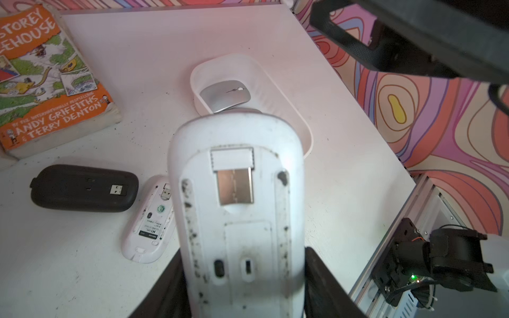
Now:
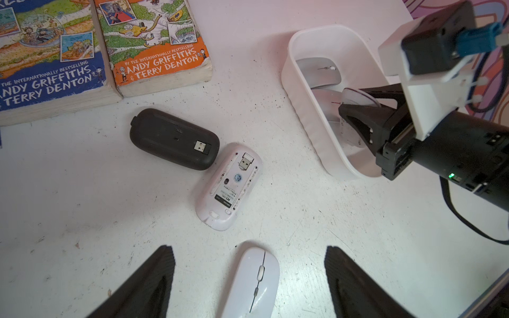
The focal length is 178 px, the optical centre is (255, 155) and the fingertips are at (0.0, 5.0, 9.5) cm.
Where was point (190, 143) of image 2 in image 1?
[105, 189]
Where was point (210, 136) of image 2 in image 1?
[127, 176]
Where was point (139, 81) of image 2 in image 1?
[33, 140]
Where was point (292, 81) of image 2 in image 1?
[201, 108]
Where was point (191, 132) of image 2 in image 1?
[104, 178]
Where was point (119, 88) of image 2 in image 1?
[9, 152]
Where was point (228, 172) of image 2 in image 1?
[150, 206]
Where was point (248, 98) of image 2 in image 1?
[165, 130]
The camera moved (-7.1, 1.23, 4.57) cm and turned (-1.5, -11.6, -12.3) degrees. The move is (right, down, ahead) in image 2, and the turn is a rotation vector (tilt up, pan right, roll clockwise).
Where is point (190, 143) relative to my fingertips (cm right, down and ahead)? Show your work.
In image 1: (105, 189)
Lens distortion: small
With the camera's turn undone = (105, 189) rotated by (1.5, 11.6, 12.3) degrees = (156, 155)
Shift in x = 156 - 190 = -34 px
Pixels from centre = 156 - 255 = -99 px
Depth = (focal length · move right - pixels from centre · move ahead) / shift = (178 · (-7.1) - (-99) · 4.57) / (-34) = (-1263.8 - (-452.43)) / (-34) = -811.37 / (-34) = 23.9 cm
Right of the camera = (x - centre x) · depth / focal length = (190 - 255) · 23.9 / 178 = -8.7 cm
Down from the camera = (y - centre y) · depth / focal length = (143 - 155) · 23.9 / 178 = -1.6 cm
From the fingertips = (right, down, depth) - fingertips = (-8.7, -1.6, 23.9) - (0.0, 5.0, 9.5) = (-8.7, -6.6, 14.4) cm
Would closing now pinch that exact spot? no
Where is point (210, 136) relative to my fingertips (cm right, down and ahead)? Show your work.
In image 1: (127, 176)
Lens distortion: small
With the camera's turn undone = (127, 176) rotated by (1.5, 11.6, 12.3) degrees = (174, 148)
Shift in x = 174 - 210 = -36 px
Pixels from centre = 174 - 255 = -81 px
Depth = (focal length · move right - pixels from centre · move ahead) / shift = (178 · (-7.1) - (-81) · 4.57) / (-36) = (-1263.8 - (-370.17)) / (-36) = -893.63 / (-36) = 24.8 cm
Right of the camera = (x - centre x) · depth / focal length = (210 - 255) · 24.8 / 178 = -6.3 cm
Down from the camera = (y - centre y) · depth / focal length = (136 - 155) · 24.8 / 178 = -2.6 cm
From the fingertips = (right, down, depth) - fingertips = (-6.3, -2.6, 24.8) - (0.0, 5.0, 9.5) = (-6.3, -7.6, 15.3) cm
Would closing now pinch that exact spot? no
